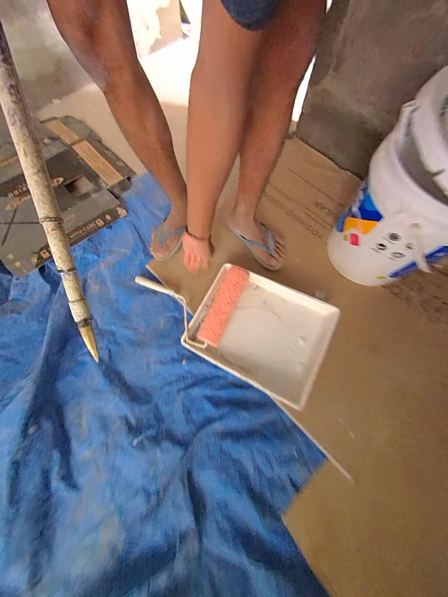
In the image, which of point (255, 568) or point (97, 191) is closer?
point (255, 568)

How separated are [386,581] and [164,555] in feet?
1.628

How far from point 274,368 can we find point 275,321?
0.131 m

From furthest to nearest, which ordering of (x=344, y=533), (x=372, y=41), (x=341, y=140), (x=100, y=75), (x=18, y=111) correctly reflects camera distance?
(x=341, y=140) → (x=372, y=41) → (x=344, y=533) → (x=100, y=75) → (x=18, y=111)

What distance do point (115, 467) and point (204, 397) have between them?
0.862 ft

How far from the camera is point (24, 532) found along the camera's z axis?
1.410ft

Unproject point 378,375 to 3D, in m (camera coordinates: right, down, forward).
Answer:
(0.454, 0.227, 0.608)

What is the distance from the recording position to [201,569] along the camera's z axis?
0.449 meters

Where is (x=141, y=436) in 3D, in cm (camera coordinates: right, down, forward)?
(-20.8, 34.9, 52.2)

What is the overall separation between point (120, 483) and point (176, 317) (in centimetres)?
42.8

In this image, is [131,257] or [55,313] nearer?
[55,313]

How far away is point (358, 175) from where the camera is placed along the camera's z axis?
0.800 meters

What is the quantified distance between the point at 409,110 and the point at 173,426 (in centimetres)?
83.2

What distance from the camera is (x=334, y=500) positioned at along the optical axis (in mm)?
547

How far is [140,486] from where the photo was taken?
50.0 cm

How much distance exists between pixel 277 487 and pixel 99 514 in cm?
42.9

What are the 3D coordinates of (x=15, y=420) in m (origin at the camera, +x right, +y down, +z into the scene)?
(-0.461, 0.269, 0.457)

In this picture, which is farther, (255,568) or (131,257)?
(131,257)

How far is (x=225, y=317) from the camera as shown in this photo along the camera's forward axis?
563 millimetres

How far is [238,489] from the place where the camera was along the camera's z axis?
49.3cm

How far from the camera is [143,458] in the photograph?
509 millimetres

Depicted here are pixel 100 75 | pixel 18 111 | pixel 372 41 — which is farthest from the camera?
pixel 372 41

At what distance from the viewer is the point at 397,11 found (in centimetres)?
50.9
